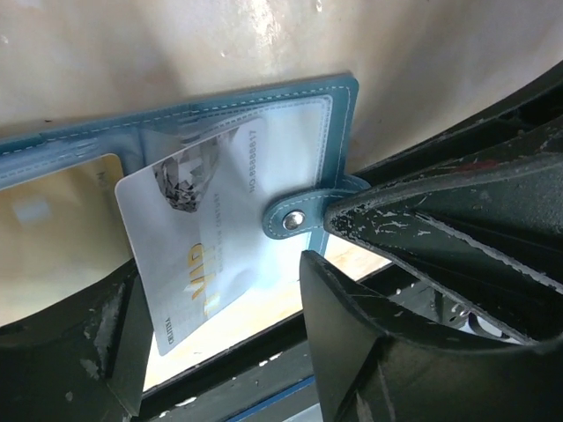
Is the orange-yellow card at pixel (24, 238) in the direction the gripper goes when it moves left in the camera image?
Yes.

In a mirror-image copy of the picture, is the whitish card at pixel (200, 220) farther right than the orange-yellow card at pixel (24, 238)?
No.

